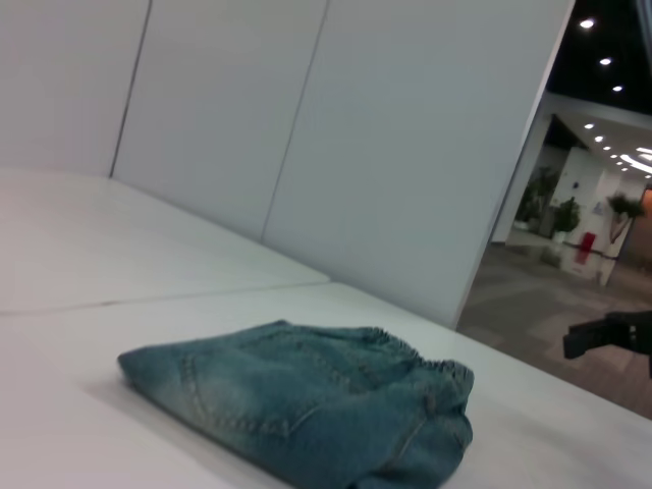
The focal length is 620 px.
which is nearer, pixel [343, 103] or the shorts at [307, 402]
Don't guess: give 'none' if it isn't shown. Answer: shorts at [307, 402]
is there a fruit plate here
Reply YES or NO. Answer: NO.
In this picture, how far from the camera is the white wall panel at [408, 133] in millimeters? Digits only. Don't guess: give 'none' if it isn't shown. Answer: 1015
